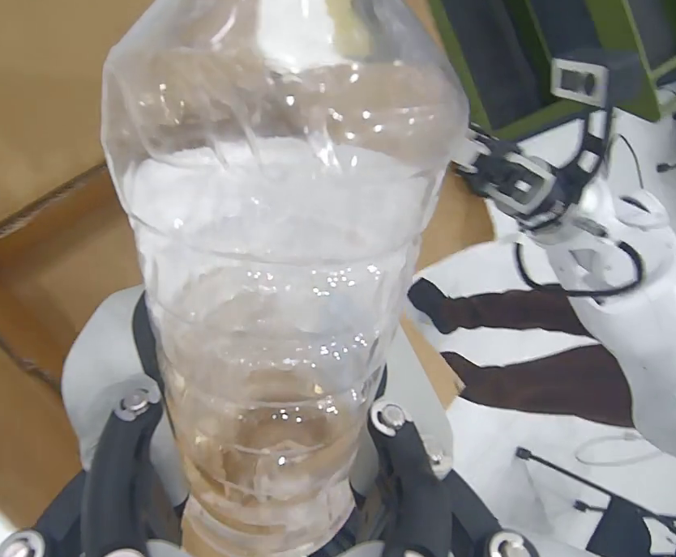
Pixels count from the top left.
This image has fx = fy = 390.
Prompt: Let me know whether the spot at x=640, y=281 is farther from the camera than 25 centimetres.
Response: yes

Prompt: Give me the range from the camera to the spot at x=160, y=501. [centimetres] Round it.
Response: 8 centimetres

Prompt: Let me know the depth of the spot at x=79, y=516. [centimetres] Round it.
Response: 6 centimetres

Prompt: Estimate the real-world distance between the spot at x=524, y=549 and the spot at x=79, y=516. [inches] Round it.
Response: 3 inches

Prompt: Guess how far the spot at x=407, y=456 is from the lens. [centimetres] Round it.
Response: 8 centimetres

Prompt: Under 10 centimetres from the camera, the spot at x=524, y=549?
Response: yes

